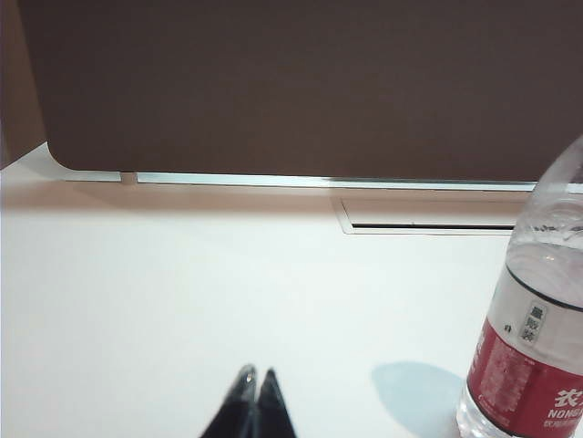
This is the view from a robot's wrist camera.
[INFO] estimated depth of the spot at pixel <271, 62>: 56.0 centimeters
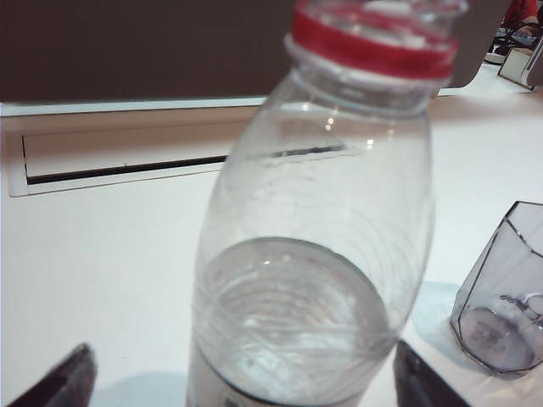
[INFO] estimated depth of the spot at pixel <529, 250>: 22.2 centimeters
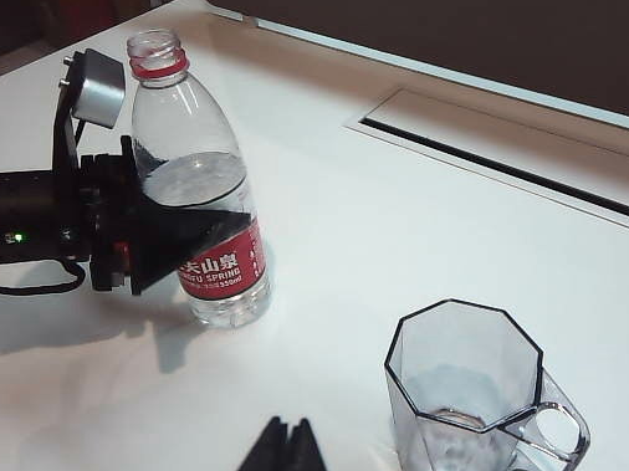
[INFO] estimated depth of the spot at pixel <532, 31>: 60.1 centimeters
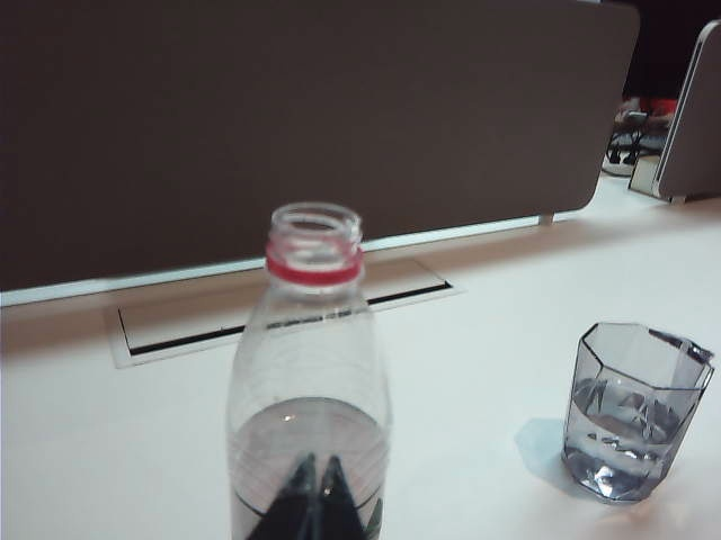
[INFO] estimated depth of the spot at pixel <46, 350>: 47.4 centimeters
